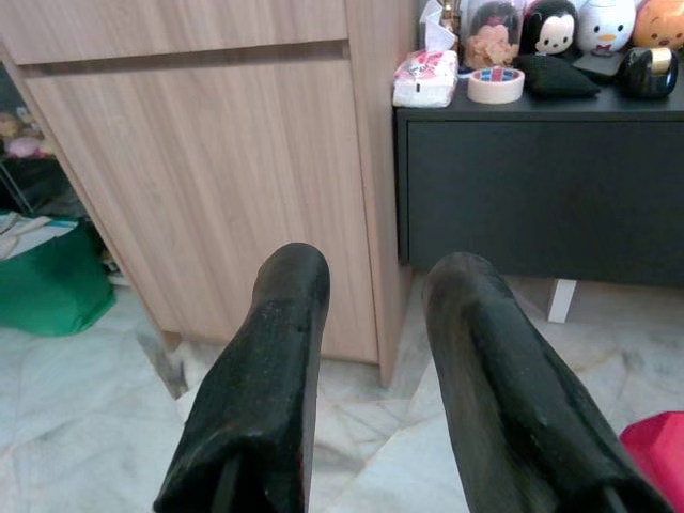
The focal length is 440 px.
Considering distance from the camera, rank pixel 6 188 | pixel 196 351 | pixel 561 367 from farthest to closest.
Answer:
1. pixel 6 188
2. pixel 196 351
3. pixel 561 367

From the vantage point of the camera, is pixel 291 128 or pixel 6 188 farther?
pixel 6 188

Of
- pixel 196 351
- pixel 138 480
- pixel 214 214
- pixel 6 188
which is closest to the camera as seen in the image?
pixel 214 214

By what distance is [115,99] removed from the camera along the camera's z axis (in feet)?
2.176

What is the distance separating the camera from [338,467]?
0.837 meters

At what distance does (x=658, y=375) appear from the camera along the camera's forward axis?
92.6cm

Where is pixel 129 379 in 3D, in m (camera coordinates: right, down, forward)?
(-0.525, 0.300, 1.047)

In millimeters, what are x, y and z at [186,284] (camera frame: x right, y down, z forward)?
(-336, 60, 911)

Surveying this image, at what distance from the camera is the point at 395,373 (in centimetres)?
99.5

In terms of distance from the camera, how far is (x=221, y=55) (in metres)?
0.575

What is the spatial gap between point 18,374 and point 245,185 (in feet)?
2.889

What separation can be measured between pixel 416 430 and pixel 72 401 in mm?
799

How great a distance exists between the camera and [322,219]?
70.8cm

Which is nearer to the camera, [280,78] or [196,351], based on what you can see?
[280,78]

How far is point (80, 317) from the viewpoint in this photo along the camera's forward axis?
1.183 m

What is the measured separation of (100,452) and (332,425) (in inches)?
19.34

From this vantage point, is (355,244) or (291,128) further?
(355,244)

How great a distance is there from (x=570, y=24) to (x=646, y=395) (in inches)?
30.36

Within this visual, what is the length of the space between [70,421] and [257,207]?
701 millimetres

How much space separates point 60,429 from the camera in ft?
3.154

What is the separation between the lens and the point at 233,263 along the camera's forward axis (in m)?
0.832

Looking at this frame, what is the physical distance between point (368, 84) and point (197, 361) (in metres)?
0.801

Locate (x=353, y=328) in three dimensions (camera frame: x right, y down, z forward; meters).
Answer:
(0.014, 0.144, 0.867)
